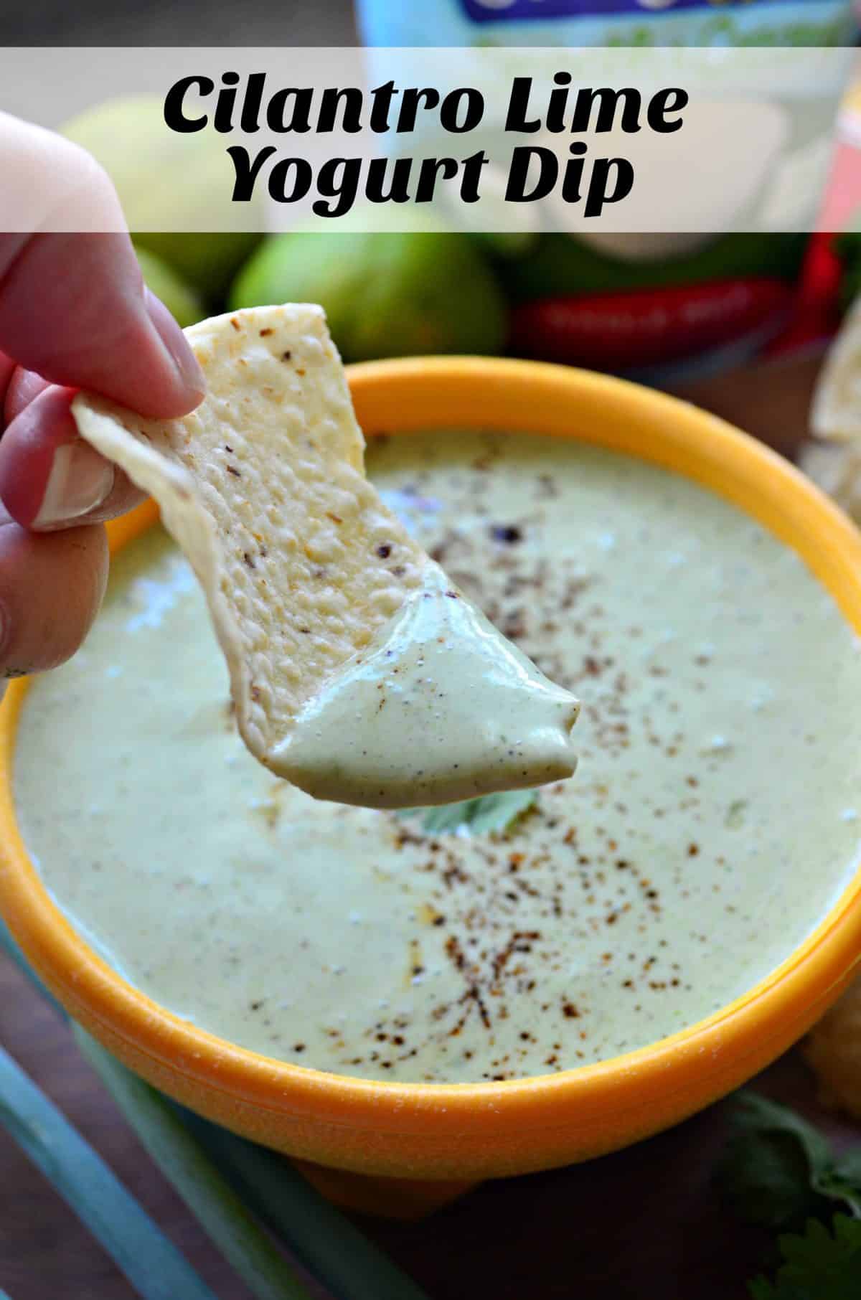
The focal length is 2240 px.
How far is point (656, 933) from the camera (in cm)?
33.8
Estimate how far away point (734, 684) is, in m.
0.37
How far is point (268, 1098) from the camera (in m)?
0.31
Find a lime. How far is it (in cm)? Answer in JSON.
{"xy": [384, 288], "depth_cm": 44.1}
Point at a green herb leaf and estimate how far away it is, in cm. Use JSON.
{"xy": [476, 813], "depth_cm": 35.2}
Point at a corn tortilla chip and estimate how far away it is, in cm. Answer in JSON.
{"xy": [329, 581], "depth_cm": 31.2}
